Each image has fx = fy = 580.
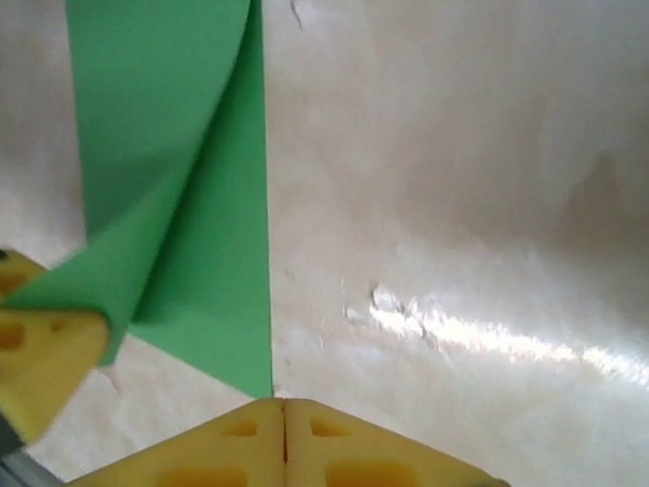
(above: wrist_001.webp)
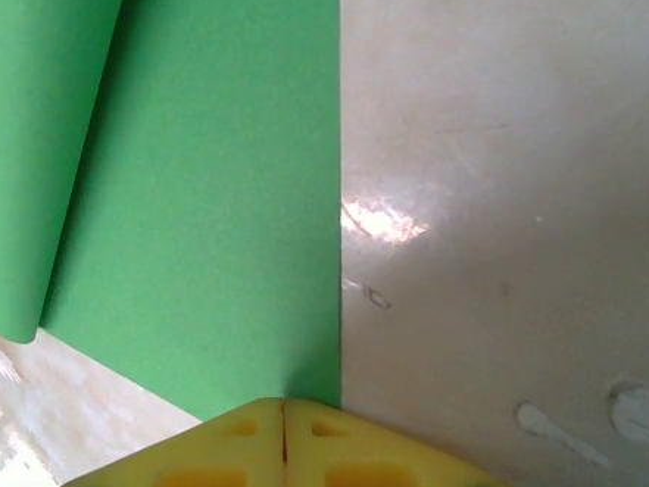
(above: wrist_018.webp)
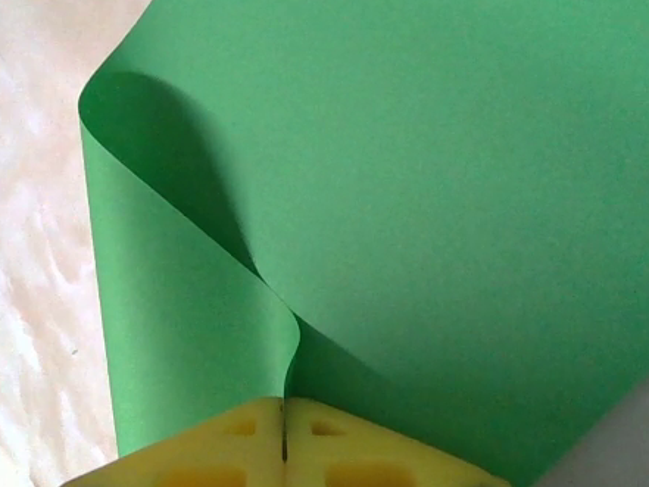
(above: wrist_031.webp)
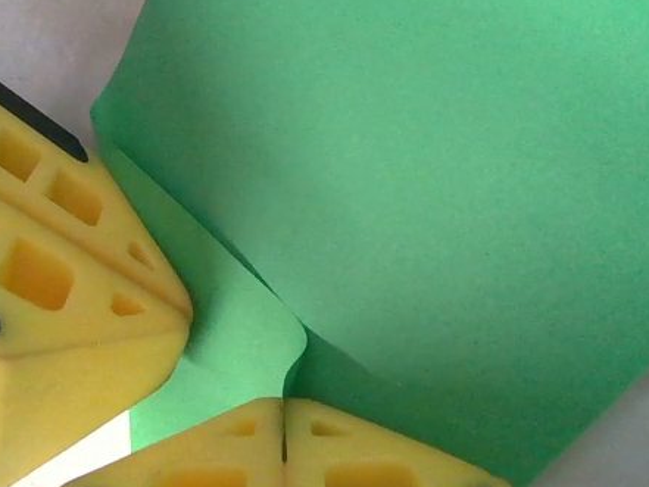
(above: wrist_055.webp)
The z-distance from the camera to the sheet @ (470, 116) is 77 millimeters.
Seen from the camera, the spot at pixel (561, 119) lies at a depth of 72 millimeters.
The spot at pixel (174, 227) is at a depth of 104 millimeters.
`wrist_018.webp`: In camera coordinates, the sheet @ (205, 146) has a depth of 83 millimeters.
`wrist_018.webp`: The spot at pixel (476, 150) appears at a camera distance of 62 millimeters.
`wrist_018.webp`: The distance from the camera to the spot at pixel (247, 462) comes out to 72 millimeters.
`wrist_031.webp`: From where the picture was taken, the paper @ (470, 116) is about 77 millimeters away.
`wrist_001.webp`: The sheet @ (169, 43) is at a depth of 172 millimeters.
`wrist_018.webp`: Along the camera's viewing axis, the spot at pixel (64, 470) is 163 millimeters out.
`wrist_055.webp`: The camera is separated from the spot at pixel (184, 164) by 103 millimeters.
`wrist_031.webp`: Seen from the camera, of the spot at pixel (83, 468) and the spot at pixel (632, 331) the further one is the spot at pixel (83, 468).
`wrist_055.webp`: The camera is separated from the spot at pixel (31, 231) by 79 millimeters.
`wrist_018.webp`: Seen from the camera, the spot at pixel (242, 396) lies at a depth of 100 millimeters.
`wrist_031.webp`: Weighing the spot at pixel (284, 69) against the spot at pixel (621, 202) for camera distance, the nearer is the spot at pixel (621, 202).
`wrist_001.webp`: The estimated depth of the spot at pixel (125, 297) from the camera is 181 millimeters.
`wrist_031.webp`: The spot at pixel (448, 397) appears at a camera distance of 82 millimeters.
